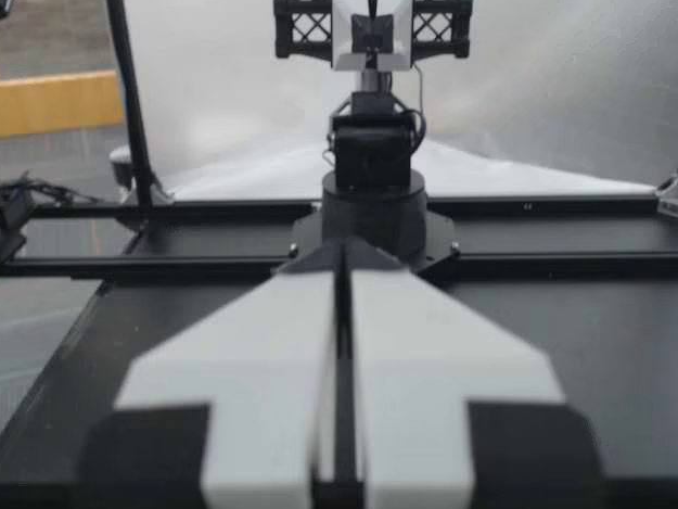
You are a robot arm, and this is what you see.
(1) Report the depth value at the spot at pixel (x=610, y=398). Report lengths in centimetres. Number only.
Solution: 58.8
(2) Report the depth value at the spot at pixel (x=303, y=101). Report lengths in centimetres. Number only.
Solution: 117.1
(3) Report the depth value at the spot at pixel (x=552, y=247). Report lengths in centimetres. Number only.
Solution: 83.9
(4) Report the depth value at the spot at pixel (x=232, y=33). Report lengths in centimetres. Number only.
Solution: 107.8
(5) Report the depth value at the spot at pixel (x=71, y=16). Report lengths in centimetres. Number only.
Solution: 288.5
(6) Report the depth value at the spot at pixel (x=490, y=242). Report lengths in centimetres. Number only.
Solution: 85.4
